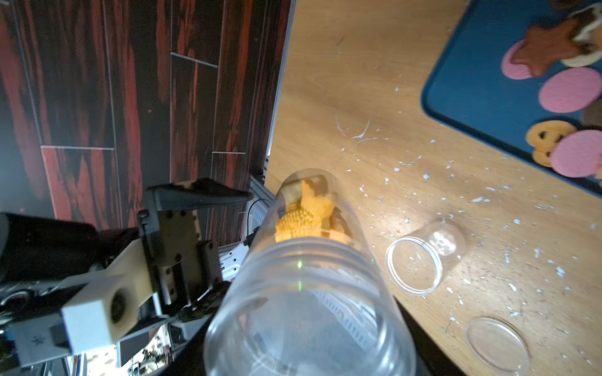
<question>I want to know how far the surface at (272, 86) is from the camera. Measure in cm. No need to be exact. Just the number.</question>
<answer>69</answer>
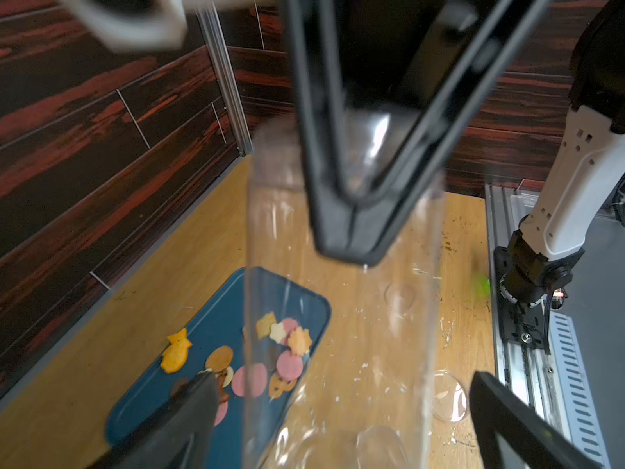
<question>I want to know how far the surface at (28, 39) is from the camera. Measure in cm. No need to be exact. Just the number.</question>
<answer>41</answer>
